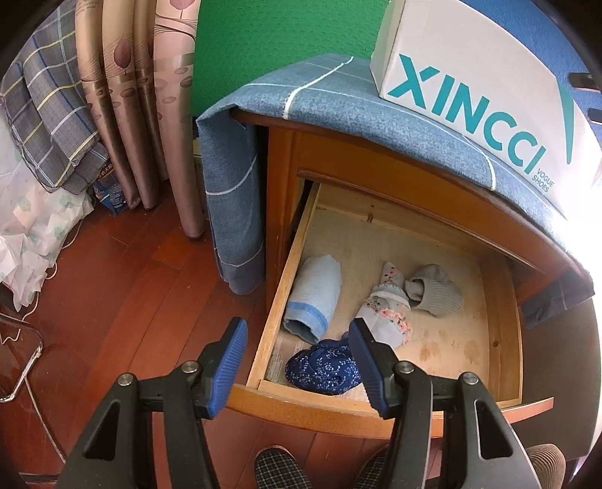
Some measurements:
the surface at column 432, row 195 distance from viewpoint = 17.5 cm
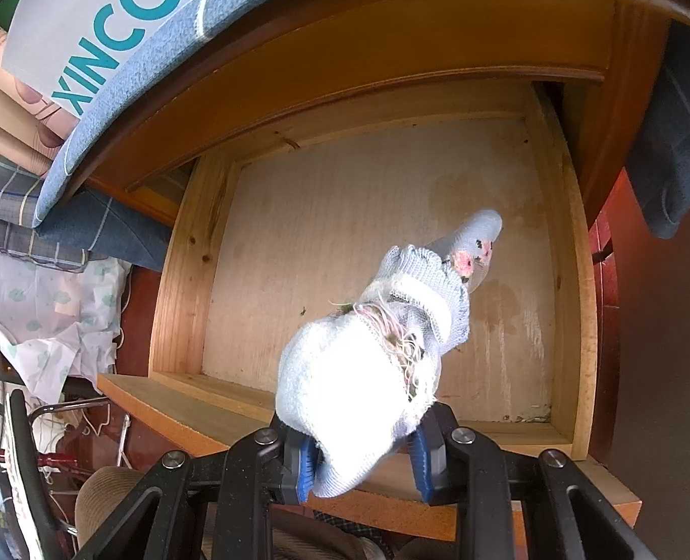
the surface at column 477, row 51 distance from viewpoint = 9.6 cm
